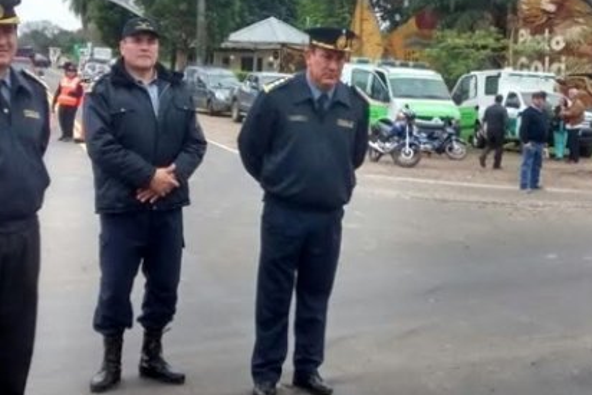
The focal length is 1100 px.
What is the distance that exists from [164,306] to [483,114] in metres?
21.4

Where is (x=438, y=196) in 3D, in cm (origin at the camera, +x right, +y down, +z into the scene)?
(233, -2, 1799)

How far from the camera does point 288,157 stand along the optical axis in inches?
235

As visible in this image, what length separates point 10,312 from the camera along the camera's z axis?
5.02m

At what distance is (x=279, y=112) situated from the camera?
602cm

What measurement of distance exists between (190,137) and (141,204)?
0.49 m

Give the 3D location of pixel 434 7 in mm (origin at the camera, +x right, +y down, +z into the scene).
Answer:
(6965, -9529, 55144)

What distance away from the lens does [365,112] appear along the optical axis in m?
6.28

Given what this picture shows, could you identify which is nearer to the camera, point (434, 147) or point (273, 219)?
point (273, 219)

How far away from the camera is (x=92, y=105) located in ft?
19.2

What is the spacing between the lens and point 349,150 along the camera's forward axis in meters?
6.15

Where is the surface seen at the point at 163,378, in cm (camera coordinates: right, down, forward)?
(-75, 102, 621)

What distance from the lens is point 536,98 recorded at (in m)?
20.2

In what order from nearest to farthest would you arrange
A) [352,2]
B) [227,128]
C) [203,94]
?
[227,128] < [203,94] < [352,2]

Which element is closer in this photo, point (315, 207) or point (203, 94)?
point (315, 207)

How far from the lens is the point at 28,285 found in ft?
16.5

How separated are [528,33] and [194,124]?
3234cm

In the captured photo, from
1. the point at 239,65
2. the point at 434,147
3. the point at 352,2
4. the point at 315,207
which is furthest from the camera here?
the point at 239,65

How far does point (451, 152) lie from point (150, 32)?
2062cm

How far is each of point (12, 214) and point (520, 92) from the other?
24438mm

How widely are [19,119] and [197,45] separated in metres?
59.2

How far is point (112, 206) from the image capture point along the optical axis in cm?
583

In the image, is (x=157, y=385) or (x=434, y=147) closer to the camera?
(x=157, y=385)
